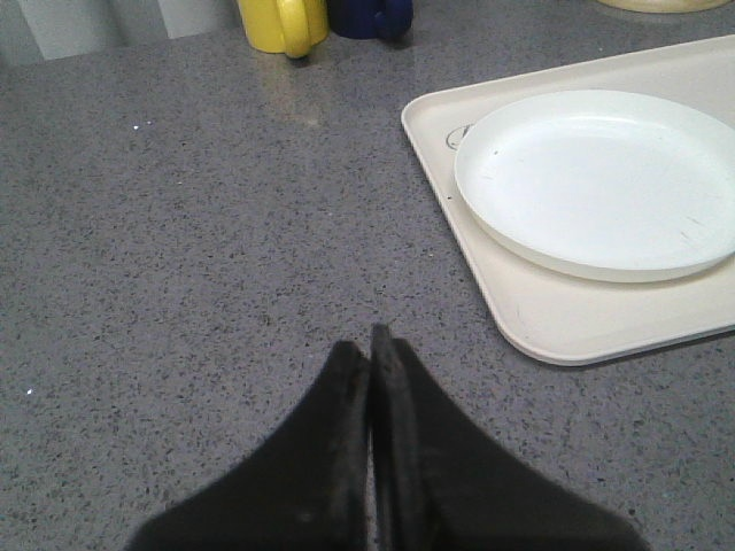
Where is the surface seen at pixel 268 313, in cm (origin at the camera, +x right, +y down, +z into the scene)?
(-5.7, 3.6, 31.9)

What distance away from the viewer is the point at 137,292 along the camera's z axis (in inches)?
13.49

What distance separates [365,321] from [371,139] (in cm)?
18.1

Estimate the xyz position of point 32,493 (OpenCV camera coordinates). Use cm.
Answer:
(-15.2, 11.0, 25.6)

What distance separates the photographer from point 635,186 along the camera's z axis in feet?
1.189

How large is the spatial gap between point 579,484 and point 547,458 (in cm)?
1.6

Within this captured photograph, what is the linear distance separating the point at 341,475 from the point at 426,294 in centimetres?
25.2

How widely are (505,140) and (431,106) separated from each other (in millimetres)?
77

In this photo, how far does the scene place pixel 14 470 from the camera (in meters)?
0.265

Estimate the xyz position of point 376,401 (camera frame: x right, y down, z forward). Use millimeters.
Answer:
(1, 29, 108)

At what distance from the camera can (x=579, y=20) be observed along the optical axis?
55.6 centimetres

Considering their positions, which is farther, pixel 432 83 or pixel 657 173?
pixel 432 83

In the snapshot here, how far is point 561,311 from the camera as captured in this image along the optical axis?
299 millimetres

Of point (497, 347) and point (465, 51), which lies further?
point (465, 51)

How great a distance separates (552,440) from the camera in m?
0.250

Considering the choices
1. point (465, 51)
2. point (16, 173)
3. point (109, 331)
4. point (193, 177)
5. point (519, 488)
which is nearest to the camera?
point (519, 488)

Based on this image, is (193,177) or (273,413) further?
(193,177)

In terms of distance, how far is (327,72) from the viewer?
0.528 metres

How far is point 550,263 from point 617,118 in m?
0.162

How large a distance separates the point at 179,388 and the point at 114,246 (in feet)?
0.441

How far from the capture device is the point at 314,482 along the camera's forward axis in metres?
0.067

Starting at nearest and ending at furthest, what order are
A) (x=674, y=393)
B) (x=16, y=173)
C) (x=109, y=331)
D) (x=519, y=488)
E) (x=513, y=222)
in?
(x=519, y=488)
(x=674, y=393)
(x=109, y=331)
(x=513, y=222)
(x=16, y=173)

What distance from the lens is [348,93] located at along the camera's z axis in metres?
0.495
